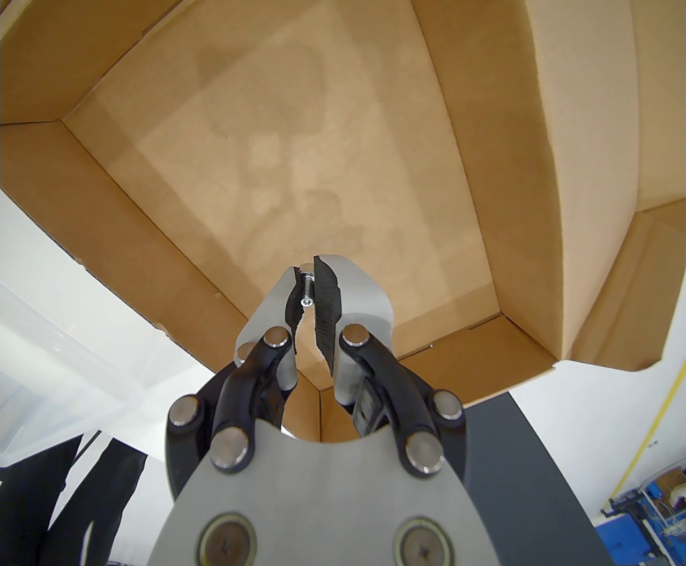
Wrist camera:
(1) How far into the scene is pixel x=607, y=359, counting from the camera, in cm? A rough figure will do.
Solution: 17
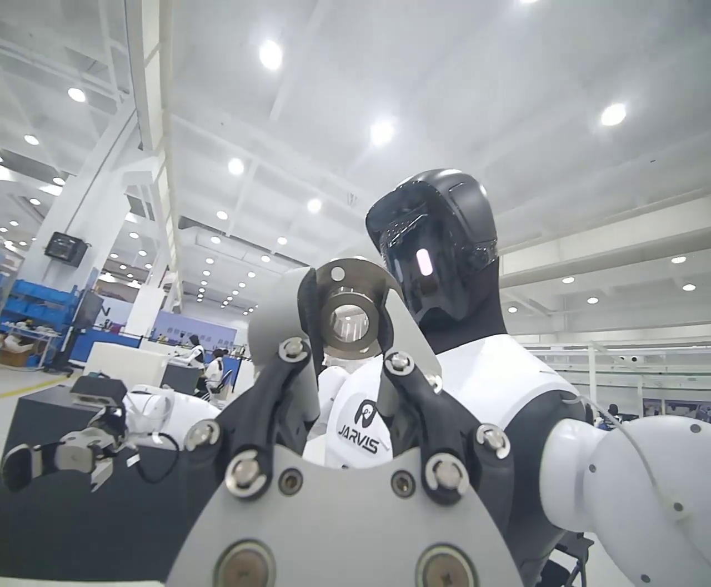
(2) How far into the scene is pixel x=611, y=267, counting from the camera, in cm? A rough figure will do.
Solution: 465
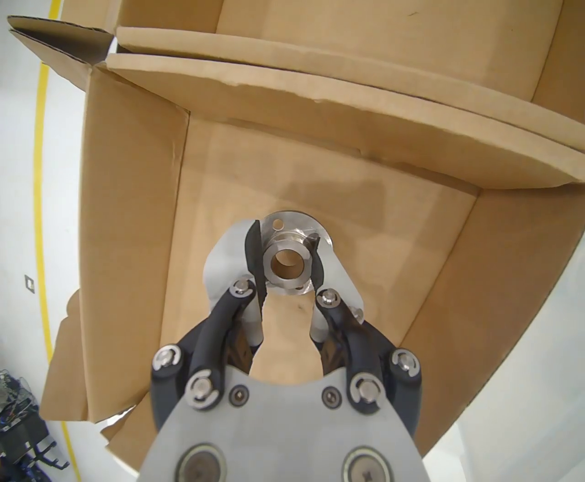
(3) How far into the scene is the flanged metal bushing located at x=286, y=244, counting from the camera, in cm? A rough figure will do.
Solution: 13
